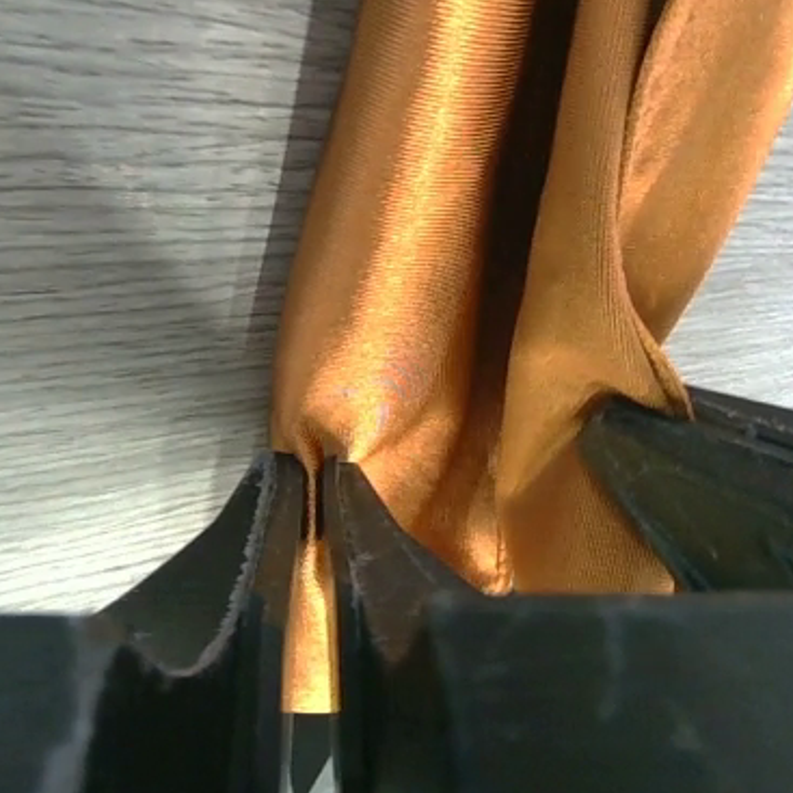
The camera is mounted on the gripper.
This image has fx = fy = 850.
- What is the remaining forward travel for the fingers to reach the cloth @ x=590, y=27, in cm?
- About 3.0 cm.
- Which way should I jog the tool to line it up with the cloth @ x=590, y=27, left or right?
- Right.
